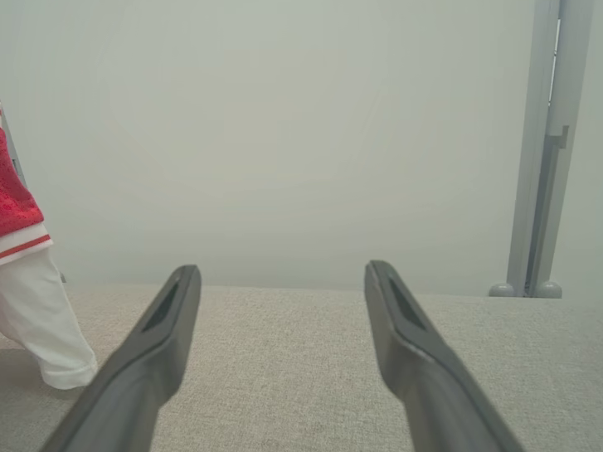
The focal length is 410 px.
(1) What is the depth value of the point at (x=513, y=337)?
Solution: ~14.3 in.
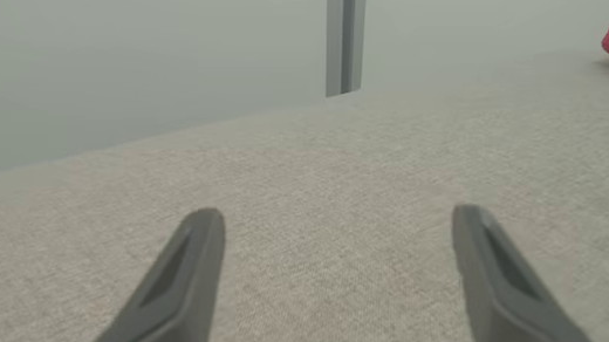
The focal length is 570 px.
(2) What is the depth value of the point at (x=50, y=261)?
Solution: ~7.8 in.
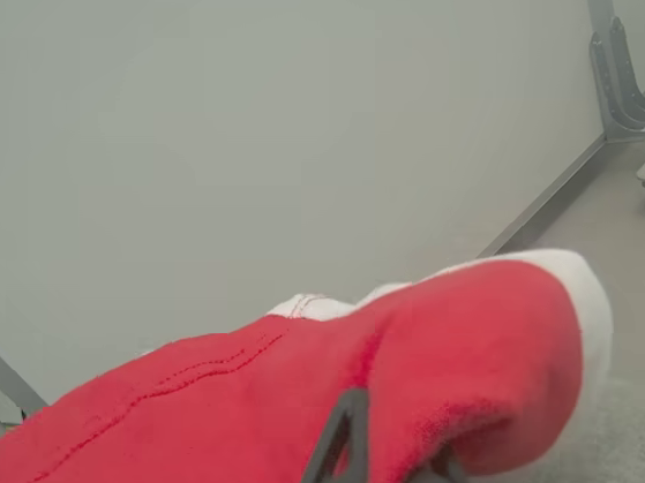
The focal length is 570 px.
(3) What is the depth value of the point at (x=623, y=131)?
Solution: ~37.8 in.
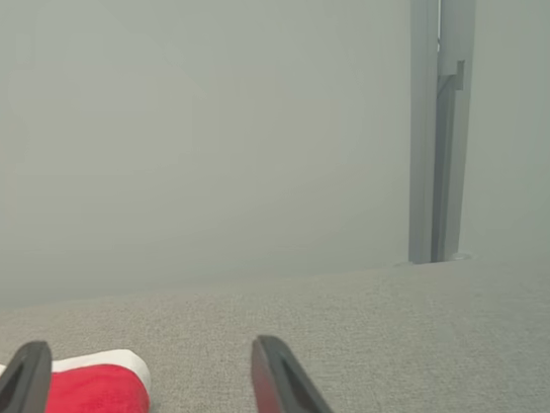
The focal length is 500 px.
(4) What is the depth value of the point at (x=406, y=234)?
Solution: ~30.9 in.
